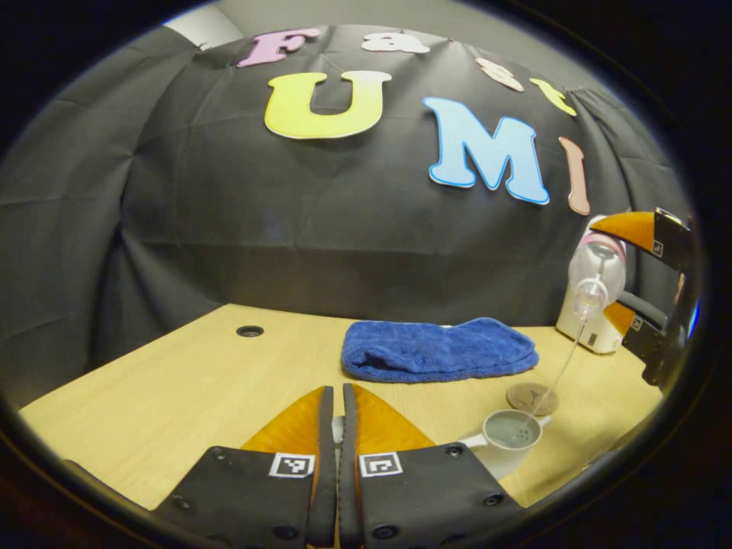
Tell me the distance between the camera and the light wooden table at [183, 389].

0.217 metres.

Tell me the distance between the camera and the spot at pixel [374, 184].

0.541 metres.

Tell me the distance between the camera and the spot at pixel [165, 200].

0.470 metres.

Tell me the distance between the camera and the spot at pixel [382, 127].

0.517 metres.

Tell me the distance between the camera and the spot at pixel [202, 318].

0.477 metres.

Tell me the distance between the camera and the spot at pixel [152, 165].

0.434 metres.

